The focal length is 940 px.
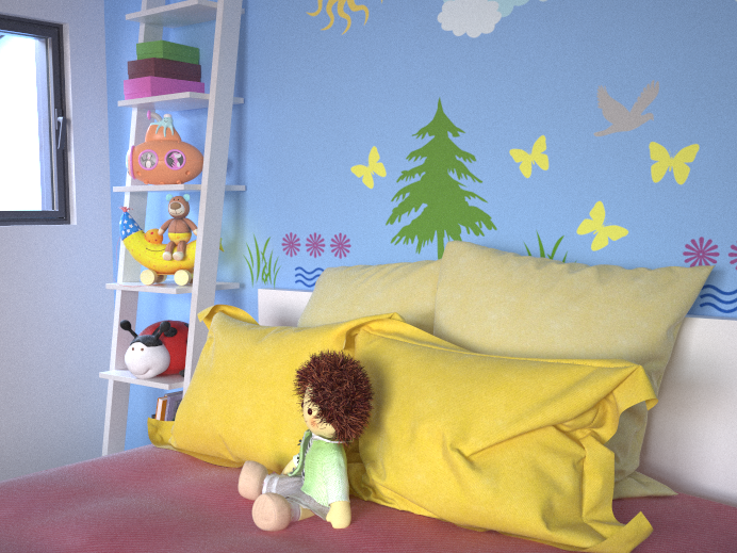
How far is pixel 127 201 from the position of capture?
119 inches

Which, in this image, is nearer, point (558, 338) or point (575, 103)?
point (558, 338)

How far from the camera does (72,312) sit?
3289mm

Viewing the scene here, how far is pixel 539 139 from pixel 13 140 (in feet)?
5.91

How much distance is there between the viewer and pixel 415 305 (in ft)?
7.40

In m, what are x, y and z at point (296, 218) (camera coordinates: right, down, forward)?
(-0.22, -0.17, 2.86)

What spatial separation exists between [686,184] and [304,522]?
3.72 feet

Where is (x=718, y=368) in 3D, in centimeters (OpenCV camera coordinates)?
(74, 20, 205)

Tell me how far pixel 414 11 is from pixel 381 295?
0.80 meters

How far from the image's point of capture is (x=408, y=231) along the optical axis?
103 inches

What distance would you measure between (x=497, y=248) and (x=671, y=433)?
63 centimetres

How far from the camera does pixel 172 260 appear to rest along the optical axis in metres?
2.87

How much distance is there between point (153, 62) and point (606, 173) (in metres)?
1.43

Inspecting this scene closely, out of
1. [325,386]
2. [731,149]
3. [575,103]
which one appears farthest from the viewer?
[575,103]

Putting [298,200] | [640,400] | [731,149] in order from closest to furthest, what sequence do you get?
1. [640,400]
2. [731,149]
3. [298,200]

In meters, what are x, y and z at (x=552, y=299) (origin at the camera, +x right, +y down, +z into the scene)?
(0.38, 0.05, 2.02)

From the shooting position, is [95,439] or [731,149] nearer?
[731,149]

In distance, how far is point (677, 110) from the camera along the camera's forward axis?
216 cm

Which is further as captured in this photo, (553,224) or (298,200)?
(298,200)

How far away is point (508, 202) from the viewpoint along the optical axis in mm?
2425

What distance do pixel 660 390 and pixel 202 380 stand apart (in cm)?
103

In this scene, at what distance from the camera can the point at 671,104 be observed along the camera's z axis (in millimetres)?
2167

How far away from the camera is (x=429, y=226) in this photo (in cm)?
257
